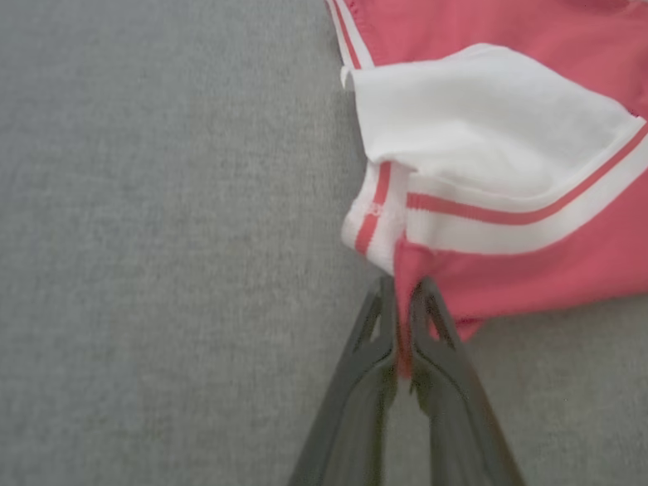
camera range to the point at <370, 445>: 0.063 m
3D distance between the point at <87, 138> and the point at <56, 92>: 0.028 m
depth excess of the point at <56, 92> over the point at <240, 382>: 0.049 m
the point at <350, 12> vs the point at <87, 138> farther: the point at <350, 12>
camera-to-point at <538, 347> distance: 0.130 m
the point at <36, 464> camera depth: 0.111 m
